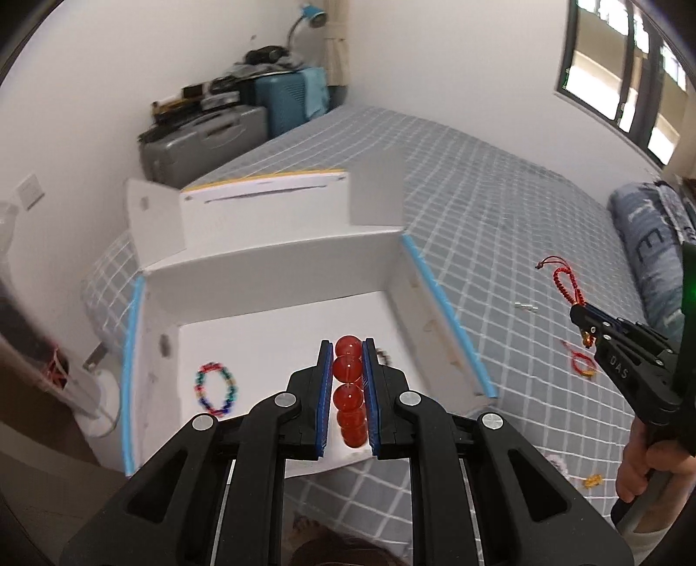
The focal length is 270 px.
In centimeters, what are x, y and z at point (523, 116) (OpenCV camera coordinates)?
(76.9, -73.0, 78.9)

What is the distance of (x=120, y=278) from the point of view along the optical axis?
38.1cm

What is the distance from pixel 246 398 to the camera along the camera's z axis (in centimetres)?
29.5

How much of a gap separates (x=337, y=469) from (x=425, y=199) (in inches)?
25.13

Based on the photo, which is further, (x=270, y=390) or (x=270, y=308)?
(x=270, y=308)

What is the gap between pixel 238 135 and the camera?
2.548 feet

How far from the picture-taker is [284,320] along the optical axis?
0.372 metres

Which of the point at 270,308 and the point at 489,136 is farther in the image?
the point at 489,136

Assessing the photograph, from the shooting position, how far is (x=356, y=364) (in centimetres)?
11.7

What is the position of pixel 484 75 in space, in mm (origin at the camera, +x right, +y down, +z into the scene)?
(590, -897, 755)

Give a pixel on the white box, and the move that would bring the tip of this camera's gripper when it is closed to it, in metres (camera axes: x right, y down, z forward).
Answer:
[279, 266], offset (-0.081, -0.058, 0.190)

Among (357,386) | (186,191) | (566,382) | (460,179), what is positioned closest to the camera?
(357,386)

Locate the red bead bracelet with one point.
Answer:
(349, 392)

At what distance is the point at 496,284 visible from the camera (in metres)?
0.470

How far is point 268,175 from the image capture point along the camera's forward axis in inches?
18.92

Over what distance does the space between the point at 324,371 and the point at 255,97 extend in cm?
111.8

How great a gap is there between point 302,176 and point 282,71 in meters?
0.772

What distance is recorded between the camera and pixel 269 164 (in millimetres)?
716

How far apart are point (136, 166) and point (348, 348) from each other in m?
1.054
